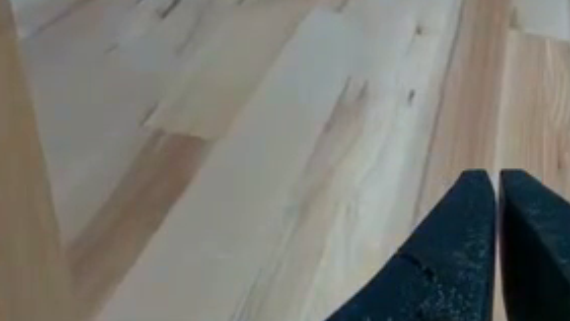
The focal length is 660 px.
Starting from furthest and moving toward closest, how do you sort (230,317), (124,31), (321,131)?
1. (124,31)
2. (321,131)
3. (230,317)

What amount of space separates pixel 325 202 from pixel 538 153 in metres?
0.119

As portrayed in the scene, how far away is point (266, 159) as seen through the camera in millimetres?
327

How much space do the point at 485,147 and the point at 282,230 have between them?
11.9 cm

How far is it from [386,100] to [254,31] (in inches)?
4.04

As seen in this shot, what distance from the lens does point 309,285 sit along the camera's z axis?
0.885 feet

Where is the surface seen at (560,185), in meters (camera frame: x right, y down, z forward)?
(0.137, 0.014, 0.312)

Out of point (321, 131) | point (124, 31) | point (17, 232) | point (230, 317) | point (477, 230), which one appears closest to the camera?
point (477, 230)

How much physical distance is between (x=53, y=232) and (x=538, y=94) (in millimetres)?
299

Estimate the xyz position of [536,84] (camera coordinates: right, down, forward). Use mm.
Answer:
(154, -46, 382)

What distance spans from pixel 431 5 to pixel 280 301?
27.5cm

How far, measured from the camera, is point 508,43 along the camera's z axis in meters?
0.421

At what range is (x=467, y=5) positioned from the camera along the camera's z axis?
1.515 feet

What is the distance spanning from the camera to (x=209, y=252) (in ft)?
0.928

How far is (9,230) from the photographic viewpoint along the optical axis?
14.6cm

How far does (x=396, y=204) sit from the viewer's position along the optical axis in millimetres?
304

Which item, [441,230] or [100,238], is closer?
[441,230]

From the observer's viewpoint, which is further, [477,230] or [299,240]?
[299,240]

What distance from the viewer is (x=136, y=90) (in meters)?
0.366

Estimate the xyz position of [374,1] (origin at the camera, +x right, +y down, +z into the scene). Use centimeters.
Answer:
(6.3, -11.3, 45.9)

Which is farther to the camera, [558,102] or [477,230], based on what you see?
[558,102]

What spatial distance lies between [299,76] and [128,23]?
112 mm

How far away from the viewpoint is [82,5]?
0.431 metres
